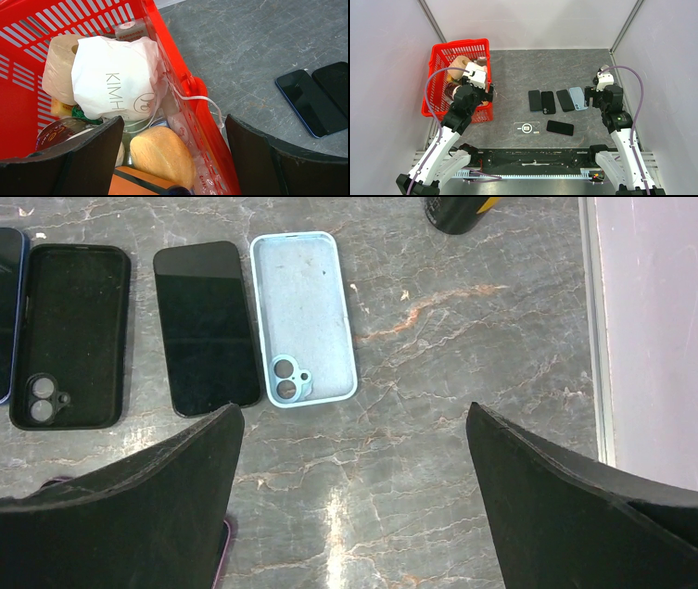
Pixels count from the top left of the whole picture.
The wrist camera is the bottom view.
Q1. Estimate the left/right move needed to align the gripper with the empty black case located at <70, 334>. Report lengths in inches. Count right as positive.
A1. -9.1

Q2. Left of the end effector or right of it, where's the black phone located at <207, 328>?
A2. left

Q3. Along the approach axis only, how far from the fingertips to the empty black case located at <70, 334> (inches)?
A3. 5.7

